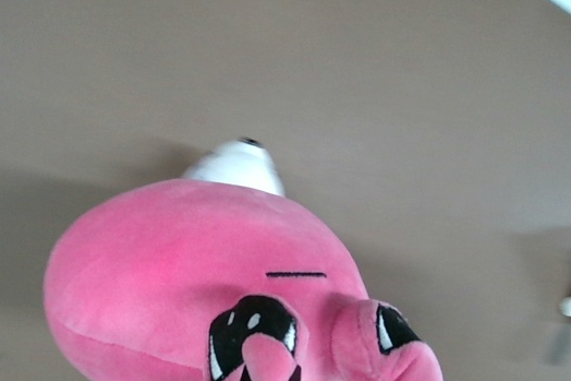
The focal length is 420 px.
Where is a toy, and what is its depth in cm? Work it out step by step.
Position in the image: (183, 283)
Edges: (45, 295), (393, 307)
Span in the image = sqrt((393 - 45)^2 + (307 - 295)^2) = 348 px
Actual span ≈ 15.8 cm
Depth = focal length * actual span / span in the image = 420 * 15.8 / 348 = 19.1 cm
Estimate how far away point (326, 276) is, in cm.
20.3
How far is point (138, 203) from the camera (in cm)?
21.0
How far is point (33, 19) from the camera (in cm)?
42.8
